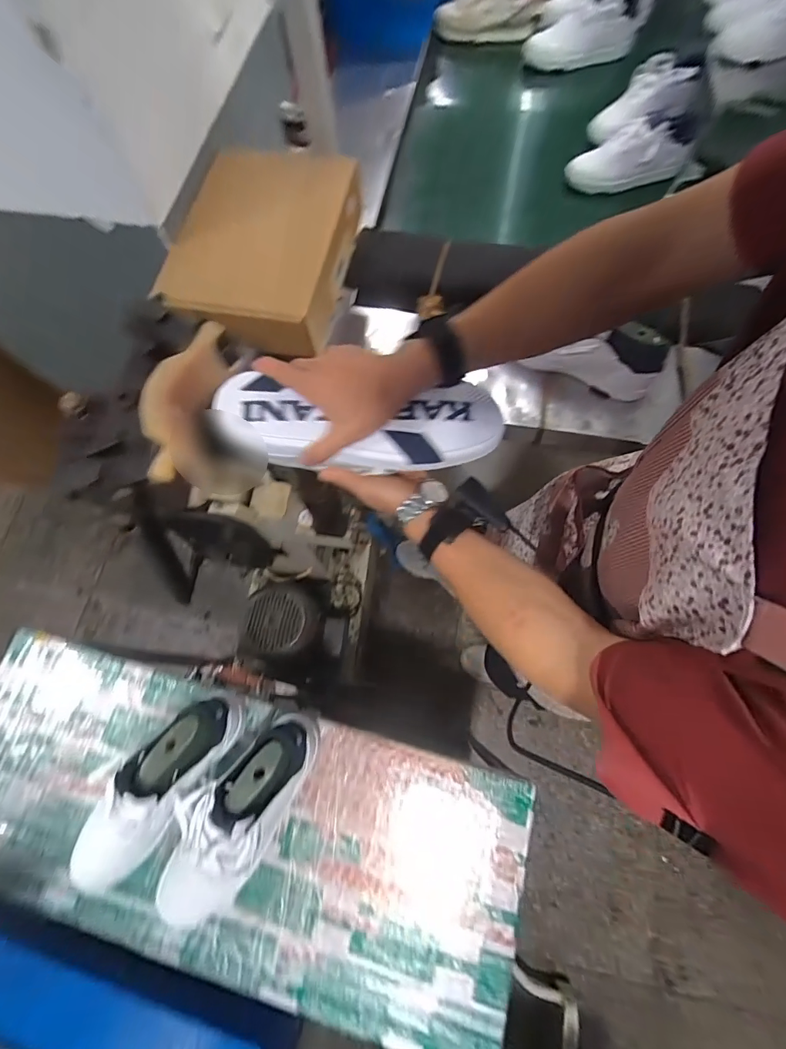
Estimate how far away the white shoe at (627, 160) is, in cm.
94.8
